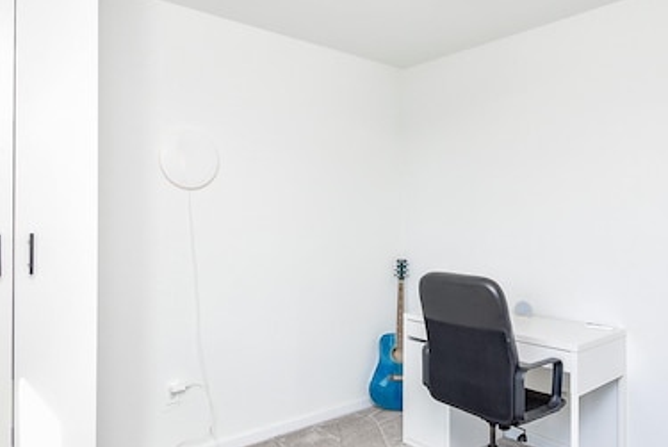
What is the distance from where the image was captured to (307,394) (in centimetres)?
329

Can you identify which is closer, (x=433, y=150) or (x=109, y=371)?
(x=109, y=371)

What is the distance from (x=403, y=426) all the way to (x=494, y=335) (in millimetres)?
1301

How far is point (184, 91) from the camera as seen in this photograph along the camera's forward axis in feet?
9.35

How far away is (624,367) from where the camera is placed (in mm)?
2448

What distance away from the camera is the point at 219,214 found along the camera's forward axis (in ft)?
9.71

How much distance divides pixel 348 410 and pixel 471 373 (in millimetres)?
1501

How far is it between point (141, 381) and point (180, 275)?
1.82 feet

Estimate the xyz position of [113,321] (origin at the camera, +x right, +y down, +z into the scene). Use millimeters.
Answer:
(-1042, 470, 2641)

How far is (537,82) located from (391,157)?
1.18 metres

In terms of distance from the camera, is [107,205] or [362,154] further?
[362,154]

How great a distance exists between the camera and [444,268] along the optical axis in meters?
3.46

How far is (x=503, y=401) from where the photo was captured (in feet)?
6.73

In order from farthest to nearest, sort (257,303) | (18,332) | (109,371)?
(257,303)
(109,371)
(18,332)

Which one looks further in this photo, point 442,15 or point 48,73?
point 442,15

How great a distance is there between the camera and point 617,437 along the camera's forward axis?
247 cm

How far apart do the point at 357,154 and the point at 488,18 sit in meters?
1.21

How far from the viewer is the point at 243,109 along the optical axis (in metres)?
3.05

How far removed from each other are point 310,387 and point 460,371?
1.35 m

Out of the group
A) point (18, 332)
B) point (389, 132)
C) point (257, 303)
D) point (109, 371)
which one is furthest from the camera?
point (389, 132)

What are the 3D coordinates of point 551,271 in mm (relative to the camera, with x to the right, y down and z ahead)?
(1201, 264, 2805)

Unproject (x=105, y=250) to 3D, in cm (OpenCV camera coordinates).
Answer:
(-107, 13, 263)

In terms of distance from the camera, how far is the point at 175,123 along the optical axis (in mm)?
2828
